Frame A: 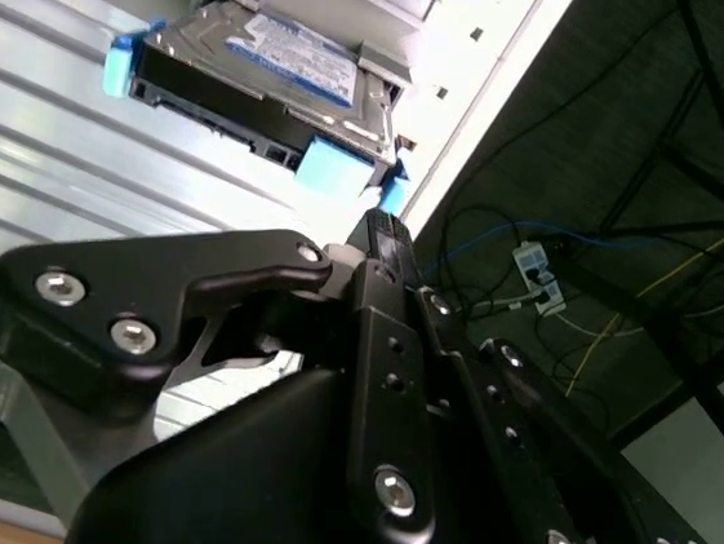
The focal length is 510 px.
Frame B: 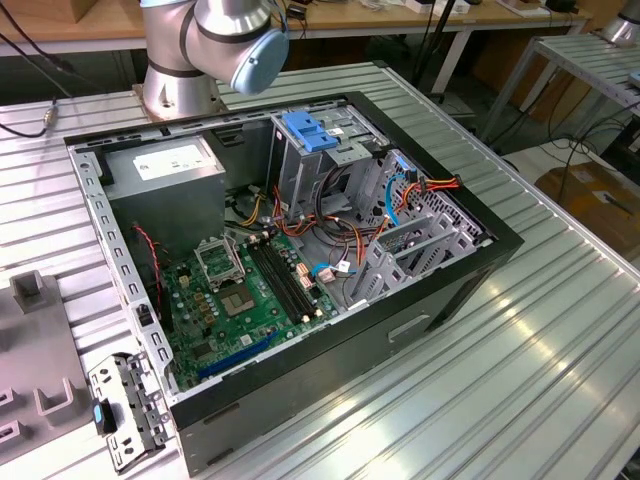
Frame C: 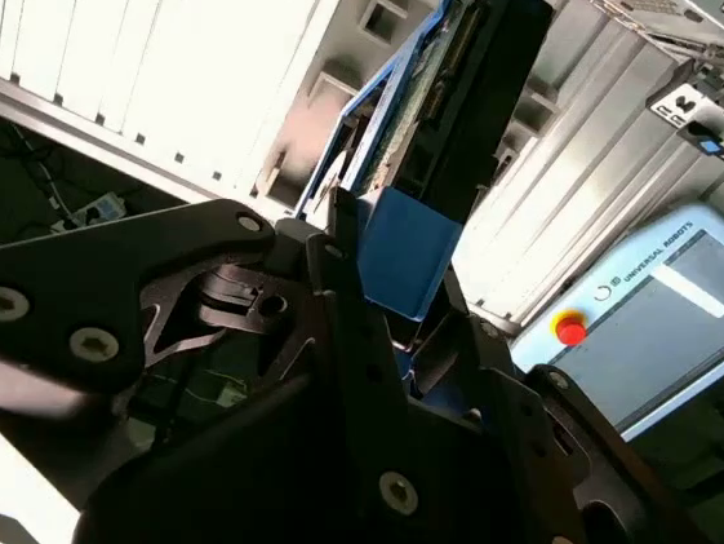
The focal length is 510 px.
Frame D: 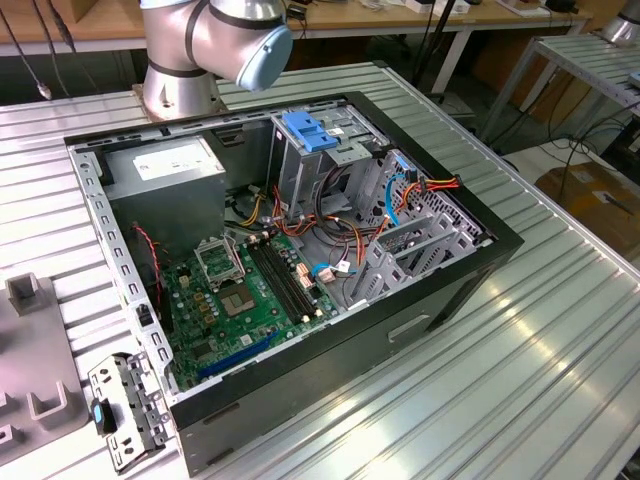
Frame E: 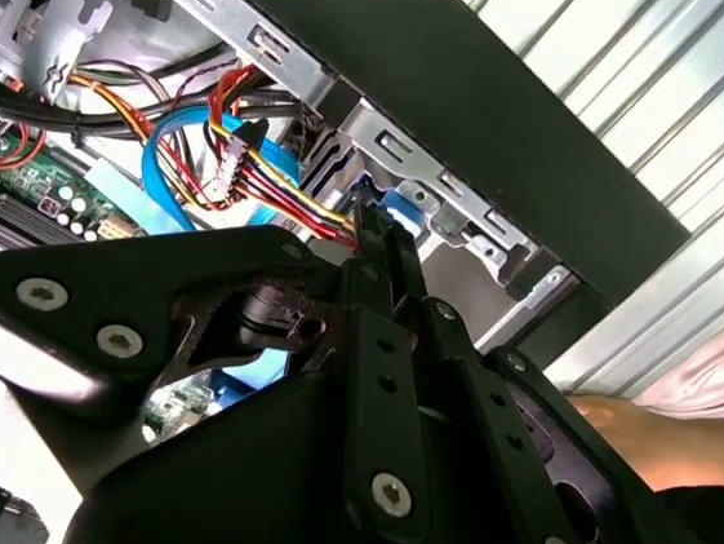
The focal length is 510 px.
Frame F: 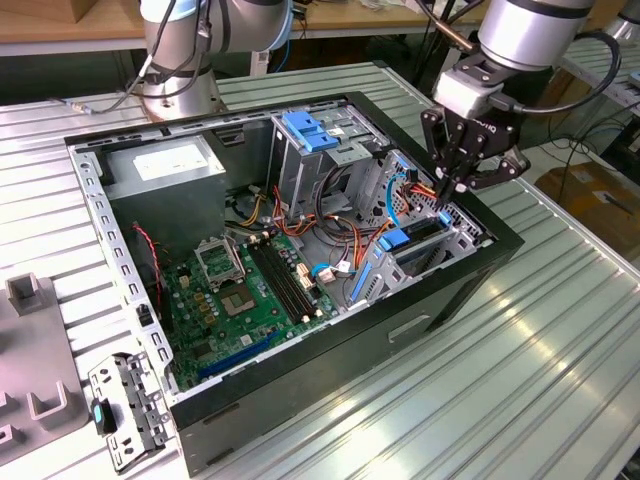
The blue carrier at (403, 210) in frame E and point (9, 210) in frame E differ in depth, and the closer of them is the blue carrier at (403, 210) in frame E.
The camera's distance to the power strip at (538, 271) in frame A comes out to 1.36 m.
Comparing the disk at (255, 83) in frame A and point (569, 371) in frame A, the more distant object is point (569, 371) in frame A.
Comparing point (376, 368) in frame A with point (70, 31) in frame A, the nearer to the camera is point (376, 368) in frame A.
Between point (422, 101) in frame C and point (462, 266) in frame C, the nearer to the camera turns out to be point (422, 101) in frame C.
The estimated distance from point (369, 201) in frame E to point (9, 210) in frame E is 0.25 m.
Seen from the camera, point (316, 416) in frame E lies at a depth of 0.08 m.
